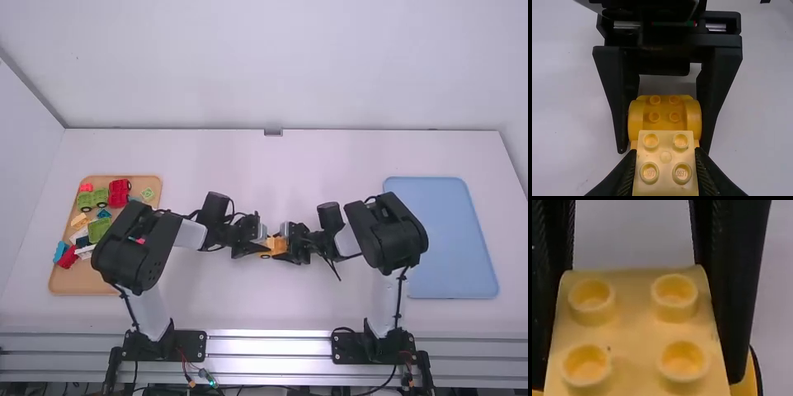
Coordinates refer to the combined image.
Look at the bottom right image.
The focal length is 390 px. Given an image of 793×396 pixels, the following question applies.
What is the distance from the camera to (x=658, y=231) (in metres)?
0.184

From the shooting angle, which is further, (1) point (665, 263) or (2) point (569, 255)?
(1) point (665, 263)

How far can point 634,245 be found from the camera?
17.6 cm

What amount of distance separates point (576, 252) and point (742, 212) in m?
0.114

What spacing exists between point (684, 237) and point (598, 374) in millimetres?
121

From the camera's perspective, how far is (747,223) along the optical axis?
0.072m

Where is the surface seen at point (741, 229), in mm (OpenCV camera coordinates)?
(14, -12, 72)

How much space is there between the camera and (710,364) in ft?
0.230

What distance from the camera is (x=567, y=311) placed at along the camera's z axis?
7.8 centimetres

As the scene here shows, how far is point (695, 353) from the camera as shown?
2.82 inches

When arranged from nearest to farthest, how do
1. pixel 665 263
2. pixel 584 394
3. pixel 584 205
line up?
pixel 584 394 → pixel 665 263 → pixel 584 205

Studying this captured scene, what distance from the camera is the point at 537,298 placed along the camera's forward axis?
0.234 ft

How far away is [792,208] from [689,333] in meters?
0.144

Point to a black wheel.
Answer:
[761, 391]

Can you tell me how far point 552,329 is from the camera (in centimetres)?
7.6

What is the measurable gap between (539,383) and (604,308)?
2.0cm

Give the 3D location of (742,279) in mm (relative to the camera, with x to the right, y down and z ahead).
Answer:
(15, -3, 73)

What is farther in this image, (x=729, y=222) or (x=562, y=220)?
(x=562, y=220)
